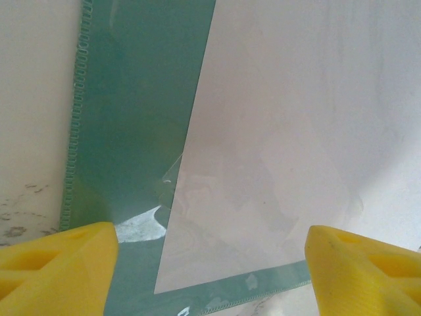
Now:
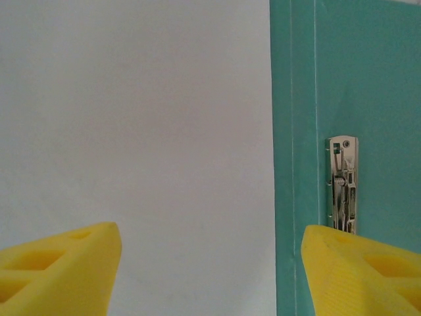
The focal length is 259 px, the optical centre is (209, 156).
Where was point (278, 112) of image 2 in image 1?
out of view
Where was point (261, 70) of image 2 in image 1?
out of view
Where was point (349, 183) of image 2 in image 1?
out of view
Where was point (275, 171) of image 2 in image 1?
out of view
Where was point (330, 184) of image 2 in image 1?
out of view
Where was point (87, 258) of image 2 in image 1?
on the gripper
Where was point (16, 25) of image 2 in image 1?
out of view
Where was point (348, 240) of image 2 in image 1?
on the gripper
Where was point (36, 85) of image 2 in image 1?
out of view
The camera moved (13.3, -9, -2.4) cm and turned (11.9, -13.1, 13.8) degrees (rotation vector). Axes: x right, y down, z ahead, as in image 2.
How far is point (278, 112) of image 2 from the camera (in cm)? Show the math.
Same point in image 1: out of view, so can't triangulate
Depth ≈ 17.6 cm
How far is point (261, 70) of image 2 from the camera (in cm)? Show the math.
Same point in image 1: out of view, so can't triangulate
Depth ≈ 17.0 cm
